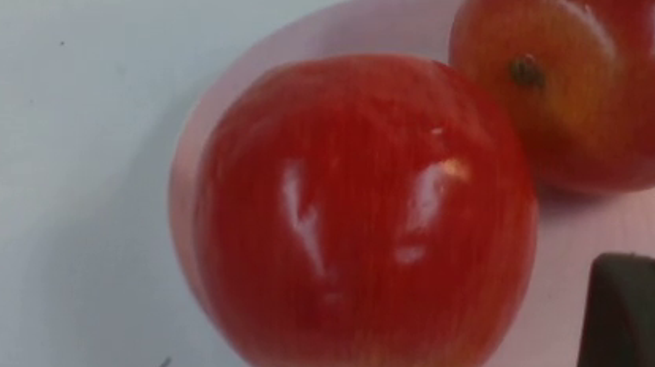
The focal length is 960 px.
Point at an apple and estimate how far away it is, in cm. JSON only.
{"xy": [367, 204], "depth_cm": 19.1}
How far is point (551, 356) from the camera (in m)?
0.25
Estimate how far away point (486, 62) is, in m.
0.25
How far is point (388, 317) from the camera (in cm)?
19.3
